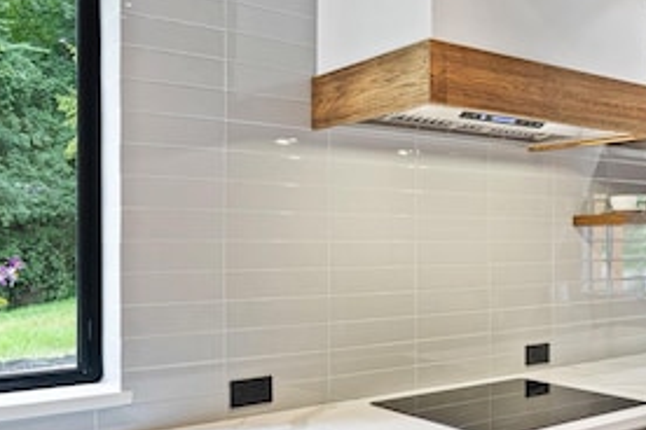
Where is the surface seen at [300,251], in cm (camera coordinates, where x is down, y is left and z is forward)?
(11, 6, 228)

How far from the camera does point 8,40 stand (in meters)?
2.12

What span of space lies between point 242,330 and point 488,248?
3.07 ft

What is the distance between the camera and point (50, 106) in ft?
7.09

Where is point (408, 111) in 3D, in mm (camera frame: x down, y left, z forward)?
(-277, -233, 2034)

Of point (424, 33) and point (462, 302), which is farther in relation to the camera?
point (462, 302)

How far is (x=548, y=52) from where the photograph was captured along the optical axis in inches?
84.4

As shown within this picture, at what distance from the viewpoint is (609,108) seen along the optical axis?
7.47ft

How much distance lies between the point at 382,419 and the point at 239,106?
0.96 meters

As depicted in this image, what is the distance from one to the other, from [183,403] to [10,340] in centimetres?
45

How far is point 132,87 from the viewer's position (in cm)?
208

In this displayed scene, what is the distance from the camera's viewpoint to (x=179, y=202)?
212 cm

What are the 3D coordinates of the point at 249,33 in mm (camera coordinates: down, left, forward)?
(-509, 195, 2232)

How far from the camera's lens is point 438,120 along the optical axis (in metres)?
2.29

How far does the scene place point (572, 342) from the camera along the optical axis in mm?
2832

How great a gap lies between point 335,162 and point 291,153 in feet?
0.49

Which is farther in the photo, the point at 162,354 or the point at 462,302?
the point at 462,302

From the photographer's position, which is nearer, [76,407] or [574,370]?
[76,407]

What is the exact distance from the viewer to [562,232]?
2817 millimetres

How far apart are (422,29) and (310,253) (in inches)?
29.3

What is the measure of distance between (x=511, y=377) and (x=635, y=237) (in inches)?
35.3
